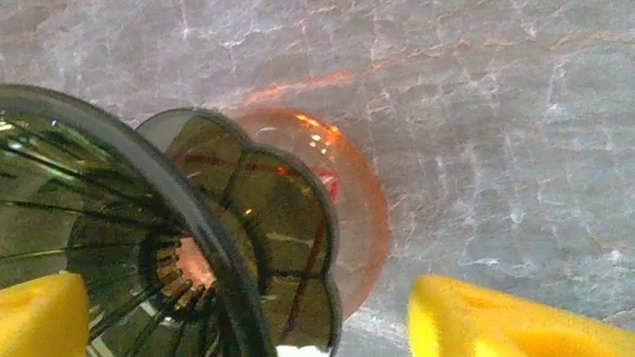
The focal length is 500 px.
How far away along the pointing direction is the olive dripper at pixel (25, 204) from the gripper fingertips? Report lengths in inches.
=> 1.5 inches ahead.
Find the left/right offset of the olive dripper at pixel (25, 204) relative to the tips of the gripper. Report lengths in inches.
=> Looks like 2.3 inches left.
